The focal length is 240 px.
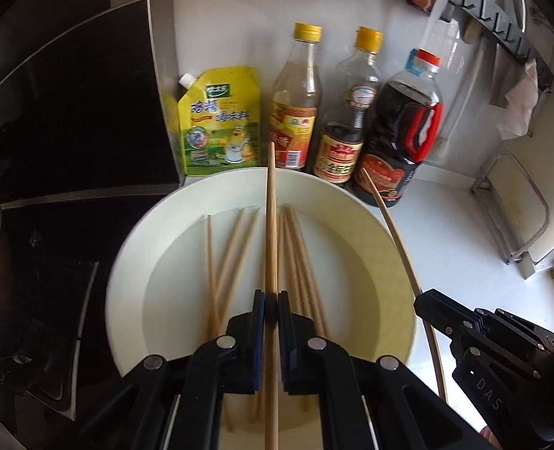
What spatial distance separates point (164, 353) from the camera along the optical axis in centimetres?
18.5

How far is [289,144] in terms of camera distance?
0.31m

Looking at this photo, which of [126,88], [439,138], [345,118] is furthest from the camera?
[439,138]

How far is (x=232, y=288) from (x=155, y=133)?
228 millimetres

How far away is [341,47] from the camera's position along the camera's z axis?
0.26 meters

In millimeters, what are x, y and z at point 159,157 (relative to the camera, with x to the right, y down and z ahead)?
(-171, -101, 302)

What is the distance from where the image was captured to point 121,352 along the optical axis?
0.14m

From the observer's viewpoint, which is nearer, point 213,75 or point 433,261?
point 213,75

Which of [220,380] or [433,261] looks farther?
[433,261]

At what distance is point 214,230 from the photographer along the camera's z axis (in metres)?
0.28

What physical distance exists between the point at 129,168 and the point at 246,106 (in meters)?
0.21

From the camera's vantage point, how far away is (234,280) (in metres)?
0.24

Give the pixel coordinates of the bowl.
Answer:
(393, 250)

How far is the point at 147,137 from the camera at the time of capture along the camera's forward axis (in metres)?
0.27

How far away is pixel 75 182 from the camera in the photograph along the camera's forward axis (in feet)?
1.01

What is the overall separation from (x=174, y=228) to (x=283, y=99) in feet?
0.68

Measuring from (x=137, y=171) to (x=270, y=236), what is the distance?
29.2cm

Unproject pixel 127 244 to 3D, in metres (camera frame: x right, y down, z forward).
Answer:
(-0.145, 0.017, 0.194)
